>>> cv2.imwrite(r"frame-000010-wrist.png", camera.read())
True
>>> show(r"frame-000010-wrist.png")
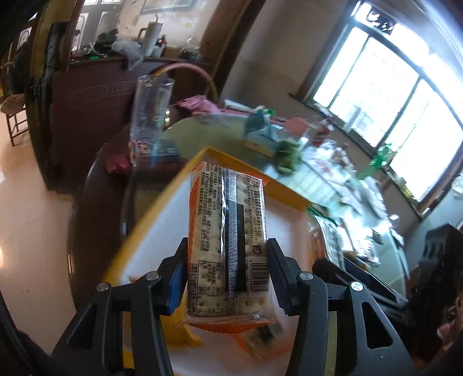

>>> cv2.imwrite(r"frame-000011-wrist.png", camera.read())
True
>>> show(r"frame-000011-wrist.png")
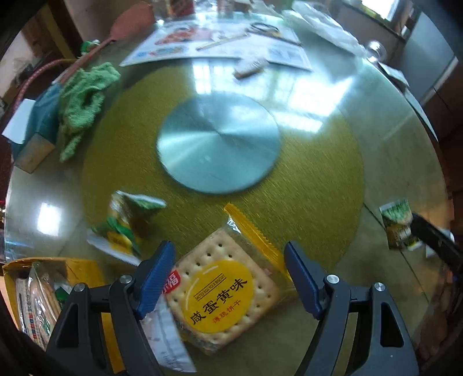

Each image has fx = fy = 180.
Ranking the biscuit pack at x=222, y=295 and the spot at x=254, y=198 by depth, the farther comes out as the spot at x=254, y=198.
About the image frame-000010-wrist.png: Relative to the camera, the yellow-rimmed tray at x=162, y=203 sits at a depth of 19 cm.
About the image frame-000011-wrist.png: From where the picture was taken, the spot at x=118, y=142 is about 16 cm away.
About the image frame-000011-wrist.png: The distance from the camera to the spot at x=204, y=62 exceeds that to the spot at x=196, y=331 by 11 cm.
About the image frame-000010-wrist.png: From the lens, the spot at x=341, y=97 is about 128 cm away.
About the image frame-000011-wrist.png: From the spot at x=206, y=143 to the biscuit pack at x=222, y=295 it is 13 cm.
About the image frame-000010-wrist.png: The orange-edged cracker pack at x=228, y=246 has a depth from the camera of 10 cm.
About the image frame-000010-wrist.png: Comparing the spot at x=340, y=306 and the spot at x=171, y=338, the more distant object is the spot at x=171, y=338.
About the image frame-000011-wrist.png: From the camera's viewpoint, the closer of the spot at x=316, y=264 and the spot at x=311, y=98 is the spot at x=316, y=264.
